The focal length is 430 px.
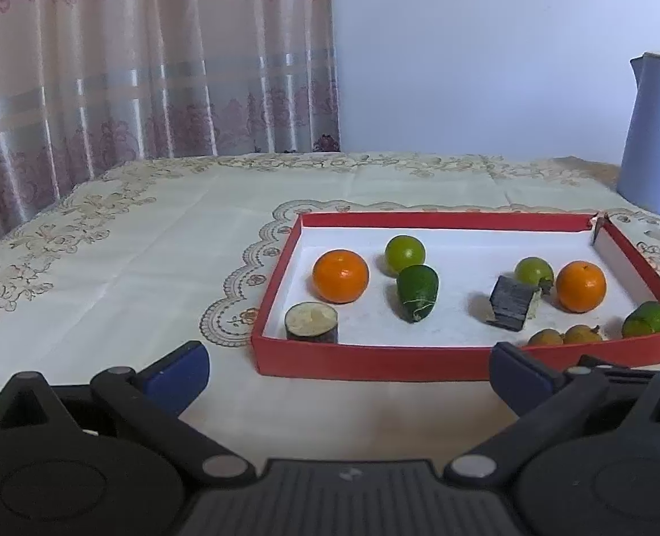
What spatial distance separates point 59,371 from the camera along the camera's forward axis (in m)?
0.27

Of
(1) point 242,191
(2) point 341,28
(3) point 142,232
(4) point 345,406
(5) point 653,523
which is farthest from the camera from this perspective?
(2) point 341,28

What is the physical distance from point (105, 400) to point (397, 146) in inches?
51.18

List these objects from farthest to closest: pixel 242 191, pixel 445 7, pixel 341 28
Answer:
pixel 341 28, pixel 445 7, pixel 242 191

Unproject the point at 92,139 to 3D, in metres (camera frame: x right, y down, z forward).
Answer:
(-0.528, -0.272, 0.802)

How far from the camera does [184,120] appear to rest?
96.6 centimetres

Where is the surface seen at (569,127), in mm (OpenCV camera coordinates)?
(653, -377, 985)

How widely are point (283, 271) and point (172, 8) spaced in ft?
2.81

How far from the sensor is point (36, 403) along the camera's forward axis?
7.5 cm

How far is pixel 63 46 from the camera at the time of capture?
66.9 centimetres

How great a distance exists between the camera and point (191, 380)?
0.12 metres

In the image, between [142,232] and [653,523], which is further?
[142,232]

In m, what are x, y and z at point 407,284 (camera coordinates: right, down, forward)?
(0.055, 0.012, 0.302)

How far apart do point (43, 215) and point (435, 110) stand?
105.1 centimetres

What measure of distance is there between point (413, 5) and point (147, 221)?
3.306 feet

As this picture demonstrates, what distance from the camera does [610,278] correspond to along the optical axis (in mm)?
330

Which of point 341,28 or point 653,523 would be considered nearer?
point 653,523

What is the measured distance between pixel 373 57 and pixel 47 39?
0.94m

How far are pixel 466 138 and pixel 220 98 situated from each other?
70.0 cm

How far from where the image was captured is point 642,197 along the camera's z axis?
473 mm

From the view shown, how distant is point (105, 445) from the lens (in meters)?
0.06

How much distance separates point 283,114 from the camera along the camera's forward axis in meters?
1.24

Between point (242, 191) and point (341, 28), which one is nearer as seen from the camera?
point (242, 191)
